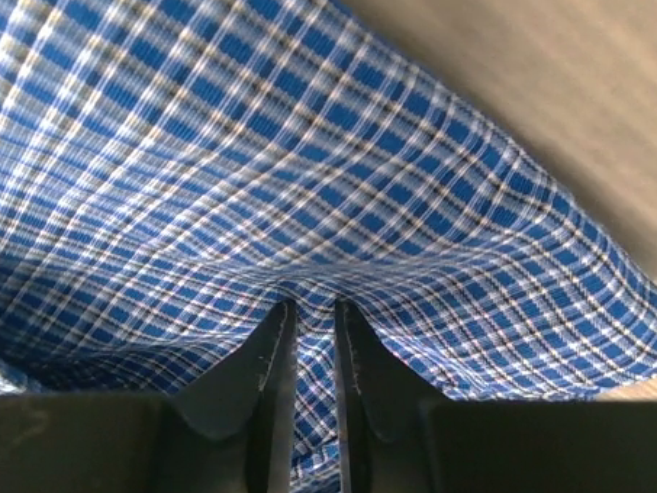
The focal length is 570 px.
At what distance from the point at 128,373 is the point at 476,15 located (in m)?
0.122

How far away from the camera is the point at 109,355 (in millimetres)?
147

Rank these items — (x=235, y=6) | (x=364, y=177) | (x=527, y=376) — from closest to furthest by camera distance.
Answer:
(x=235, y=6), (x=364, y=177), (x=527, y=376)

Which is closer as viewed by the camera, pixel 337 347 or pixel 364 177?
pixel 364 177

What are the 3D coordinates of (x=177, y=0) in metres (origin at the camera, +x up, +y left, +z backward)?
(0.036, 0.022, -0.082)

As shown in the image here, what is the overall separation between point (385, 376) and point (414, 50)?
0.053 m

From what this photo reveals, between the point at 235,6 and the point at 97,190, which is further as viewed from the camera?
the point at 97,190

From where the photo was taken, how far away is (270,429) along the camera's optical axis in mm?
85

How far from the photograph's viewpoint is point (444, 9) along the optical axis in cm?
8.7

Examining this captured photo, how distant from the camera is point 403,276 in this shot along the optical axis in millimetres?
128

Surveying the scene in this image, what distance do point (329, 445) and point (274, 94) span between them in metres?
0.114

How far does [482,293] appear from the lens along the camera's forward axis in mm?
131

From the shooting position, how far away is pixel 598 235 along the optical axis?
117 millimetres

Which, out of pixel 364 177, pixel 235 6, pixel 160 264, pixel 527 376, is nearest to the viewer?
pixel 235 6

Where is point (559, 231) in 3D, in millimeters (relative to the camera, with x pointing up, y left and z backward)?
(3, -46, -114)

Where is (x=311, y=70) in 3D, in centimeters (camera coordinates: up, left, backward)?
(2.8, 0.3, -9.0)

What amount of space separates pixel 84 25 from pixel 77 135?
0.020 meters

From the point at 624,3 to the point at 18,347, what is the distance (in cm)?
14.9

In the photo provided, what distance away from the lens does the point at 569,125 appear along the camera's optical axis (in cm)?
10.3

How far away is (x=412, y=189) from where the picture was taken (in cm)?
10.5

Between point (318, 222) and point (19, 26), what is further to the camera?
point (318, 222)

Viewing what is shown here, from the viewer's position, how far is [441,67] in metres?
0.095

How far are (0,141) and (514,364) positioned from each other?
12.4 centimetres
